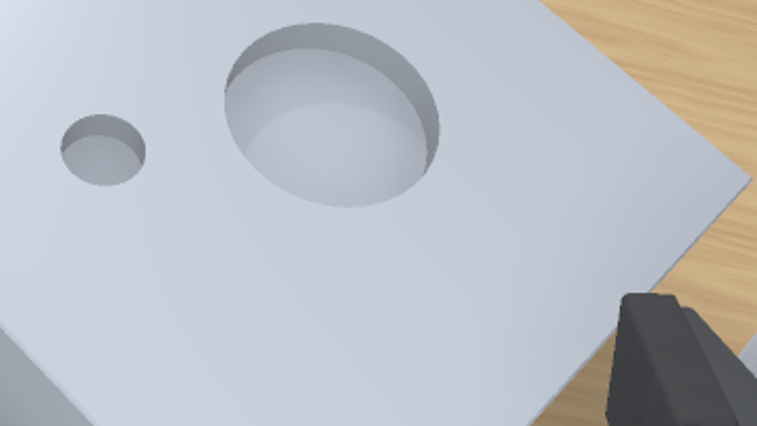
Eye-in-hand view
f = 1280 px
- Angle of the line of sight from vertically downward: 34 degrees
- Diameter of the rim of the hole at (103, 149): 0.5in
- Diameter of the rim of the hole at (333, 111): 1.5in
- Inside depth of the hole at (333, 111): 0.3in
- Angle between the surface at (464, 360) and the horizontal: 0 degrees
